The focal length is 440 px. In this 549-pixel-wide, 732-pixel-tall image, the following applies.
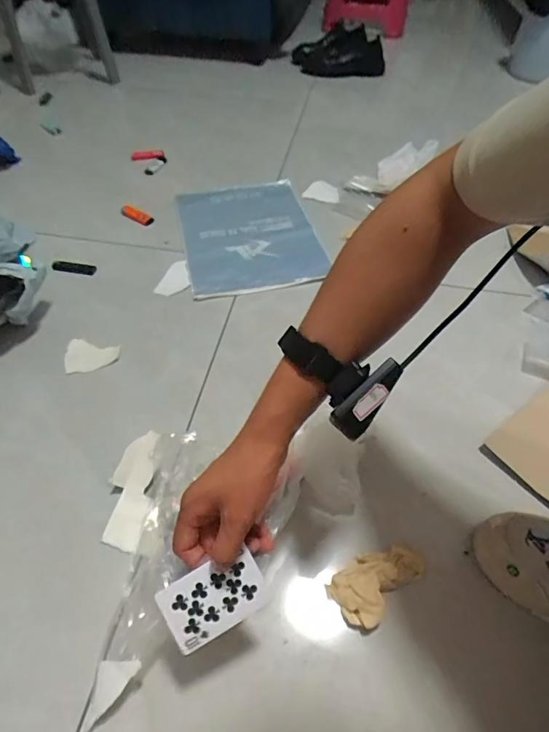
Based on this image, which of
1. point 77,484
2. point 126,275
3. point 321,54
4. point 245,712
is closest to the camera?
point 245,712

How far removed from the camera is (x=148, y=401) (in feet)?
2.07

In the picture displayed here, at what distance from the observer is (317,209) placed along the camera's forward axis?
3.030 ft

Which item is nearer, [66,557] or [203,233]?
[66,557]

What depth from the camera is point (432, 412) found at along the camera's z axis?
620mm

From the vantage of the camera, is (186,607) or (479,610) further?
(479,610)

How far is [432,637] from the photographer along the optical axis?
45.7cm

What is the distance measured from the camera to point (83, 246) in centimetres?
86.7

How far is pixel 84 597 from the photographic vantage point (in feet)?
1.56

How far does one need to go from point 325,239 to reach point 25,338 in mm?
569

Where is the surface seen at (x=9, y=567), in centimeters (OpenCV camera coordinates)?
(-29.7, 22.5, 49.4)

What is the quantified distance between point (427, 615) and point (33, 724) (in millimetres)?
388

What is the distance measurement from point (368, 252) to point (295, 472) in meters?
0.28

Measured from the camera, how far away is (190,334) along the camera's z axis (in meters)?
0.71

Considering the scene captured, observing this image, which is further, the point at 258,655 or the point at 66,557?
the point at 66,557

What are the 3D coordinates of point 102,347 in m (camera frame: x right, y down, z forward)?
(-0.268, -0.029, 0.688)

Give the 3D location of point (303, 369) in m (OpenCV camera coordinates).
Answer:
(0.024, 0.003, 0.362)

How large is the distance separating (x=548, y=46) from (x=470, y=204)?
5.322 ft

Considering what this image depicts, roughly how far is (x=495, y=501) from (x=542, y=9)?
5.226 ft

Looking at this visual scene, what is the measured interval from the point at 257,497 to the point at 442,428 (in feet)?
1.14

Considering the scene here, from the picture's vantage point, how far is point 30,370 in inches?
26.17

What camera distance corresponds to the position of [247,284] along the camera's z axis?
791 millimetres

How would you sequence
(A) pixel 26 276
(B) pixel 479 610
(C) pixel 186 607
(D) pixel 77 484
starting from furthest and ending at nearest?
1. (A) pixel 26 276
2. (D) pixel 77 484
3. (B) pixel 479 610
4. (C) pixel 186 607
